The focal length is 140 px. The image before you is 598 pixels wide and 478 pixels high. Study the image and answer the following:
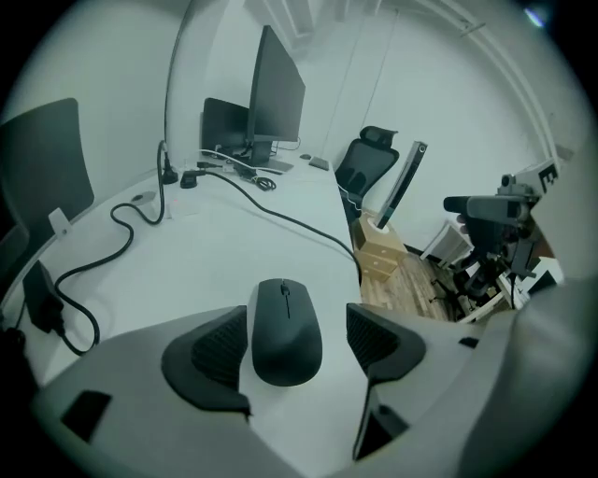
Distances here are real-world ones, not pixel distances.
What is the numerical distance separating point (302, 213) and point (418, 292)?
5.789ft

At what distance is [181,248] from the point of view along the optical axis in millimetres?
161

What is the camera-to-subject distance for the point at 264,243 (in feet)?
0.71

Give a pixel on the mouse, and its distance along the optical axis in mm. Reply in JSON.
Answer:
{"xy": [285, 322], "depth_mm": 92}

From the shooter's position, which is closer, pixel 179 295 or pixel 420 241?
pixel 179 295

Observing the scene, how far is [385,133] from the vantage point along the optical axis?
0.86m

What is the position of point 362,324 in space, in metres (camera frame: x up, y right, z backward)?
(-0.046, 0.033, -0.066)

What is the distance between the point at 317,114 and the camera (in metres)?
1.11

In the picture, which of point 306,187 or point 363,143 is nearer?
point 306,187

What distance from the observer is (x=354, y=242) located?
120.6cm

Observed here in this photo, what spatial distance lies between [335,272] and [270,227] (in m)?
0.14

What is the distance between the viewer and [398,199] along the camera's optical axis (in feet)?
3.44

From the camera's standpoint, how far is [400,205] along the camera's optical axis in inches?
60.23

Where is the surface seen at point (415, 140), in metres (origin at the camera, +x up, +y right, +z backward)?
(1.082, 1.248, -1.093)

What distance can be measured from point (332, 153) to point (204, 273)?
1.57 m

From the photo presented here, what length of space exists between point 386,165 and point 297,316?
1.13 metres

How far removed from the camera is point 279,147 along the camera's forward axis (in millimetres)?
1265

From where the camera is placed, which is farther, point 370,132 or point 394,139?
point 394,139
